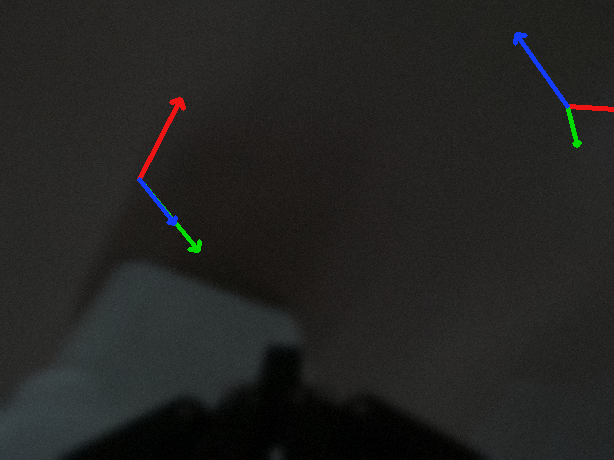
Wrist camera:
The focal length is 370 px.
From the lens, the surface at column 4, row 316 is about 9.6 in away.
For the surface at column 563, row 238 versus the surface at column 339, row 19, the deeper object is the surface at column 563, row 238.
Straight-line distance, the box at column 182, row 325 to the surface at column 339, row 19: 7.1 in.
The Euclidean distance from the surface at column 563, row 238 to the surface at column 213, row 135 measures 10.3 in.
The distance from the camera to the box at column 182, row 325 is 7.8 in.
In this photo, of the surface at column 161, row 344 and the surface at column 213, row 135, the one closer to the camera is the surface at column 161, row 344.
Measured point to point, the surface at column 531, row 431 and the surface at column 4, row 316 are 19.0 in apart.
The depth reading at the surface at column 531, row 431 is 15.1 in.
